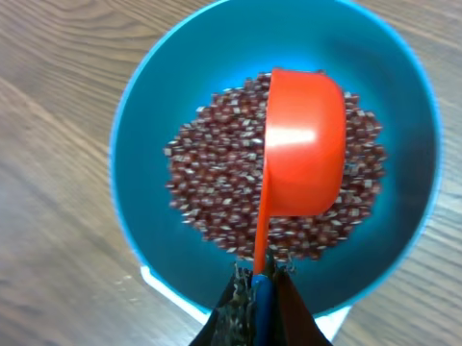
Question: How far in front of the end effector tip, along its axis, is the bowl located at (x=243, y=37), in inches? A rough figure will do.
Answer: 5

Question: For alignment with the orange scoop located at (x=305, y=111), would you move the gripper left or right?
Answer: right

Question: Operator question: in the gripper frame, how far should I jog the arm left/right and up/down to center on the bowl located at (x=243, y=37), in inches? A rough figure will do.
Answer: left by 1; up by 3

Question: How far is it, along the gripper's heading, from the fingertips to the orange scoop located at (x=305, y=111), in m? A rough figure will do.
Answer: 0.04

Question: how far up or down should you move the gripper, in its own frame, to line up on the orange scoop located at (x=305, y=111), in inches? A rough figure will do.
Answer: up by 2

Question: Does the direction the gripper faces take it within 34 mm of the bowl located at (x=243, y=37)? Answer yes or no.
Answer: No.

